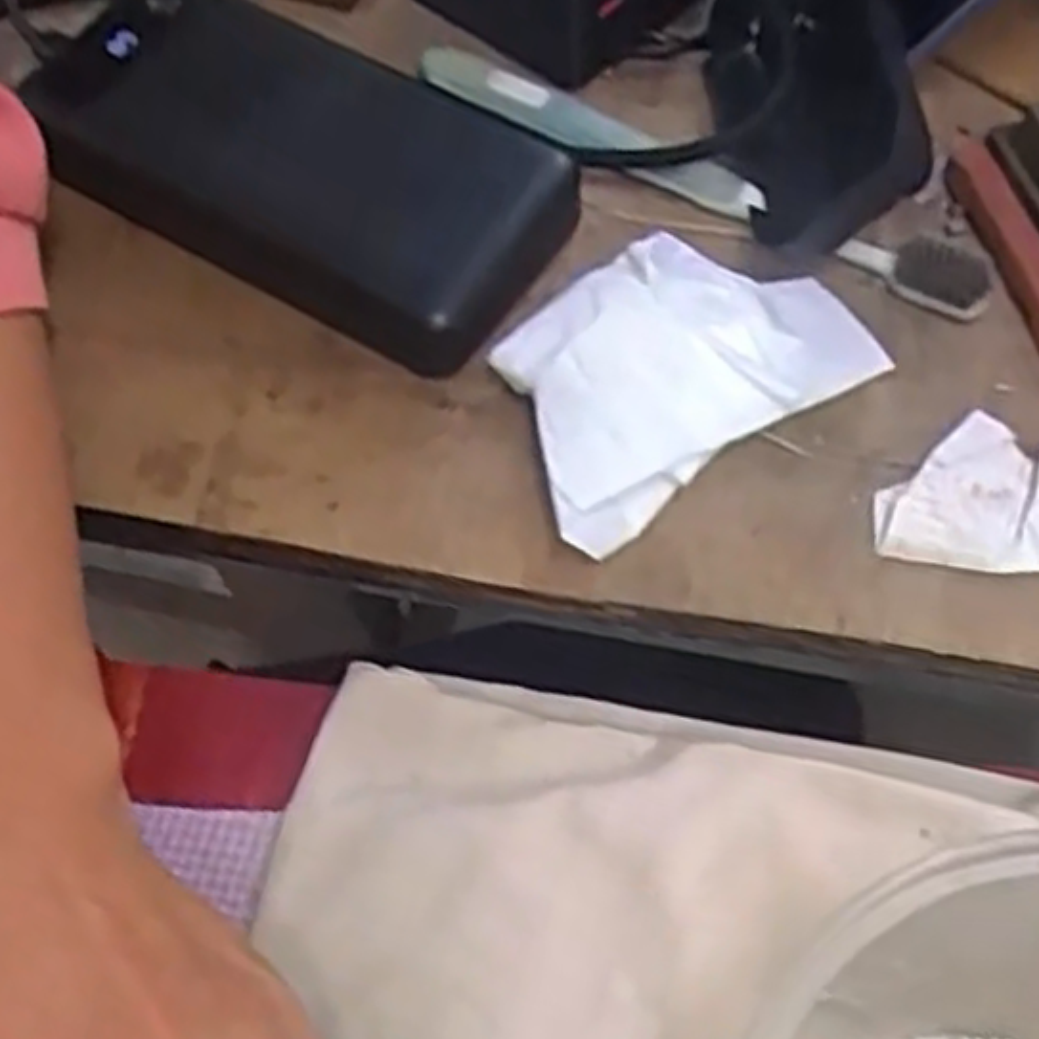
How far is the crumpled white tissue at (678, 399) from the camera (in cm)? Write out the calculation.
Edges: (560, 538), (870, 332)
Physical size ≈ 9.6 cm
Apparent size = √((870 - 560)² + (538 - 332)²) = 372 px
Focal length ≈ 1280 px
Depth = focal length · physical size / apparent size = 1280 · 9.6 / 372 = 33.0 cm
